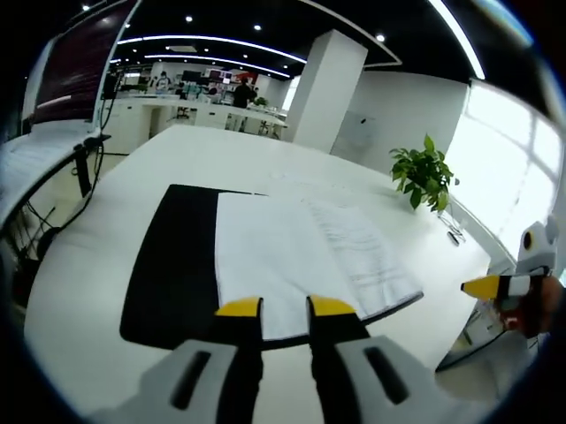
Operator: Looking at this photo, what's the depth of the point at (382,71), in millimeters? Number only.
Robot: 2558
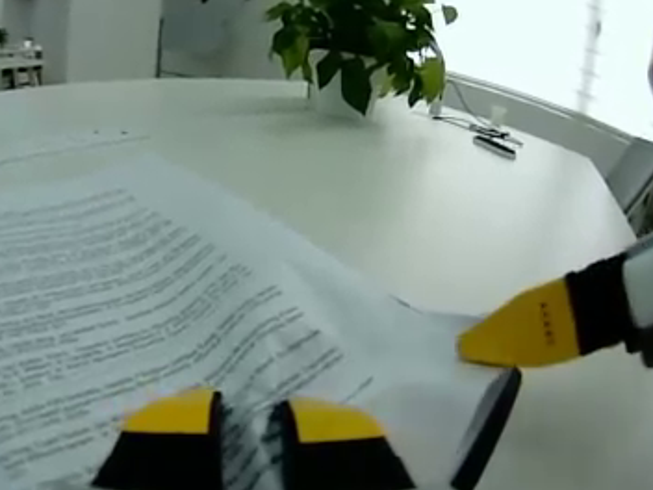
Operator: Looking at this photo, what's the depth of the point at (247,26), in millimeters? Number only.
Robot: 2665
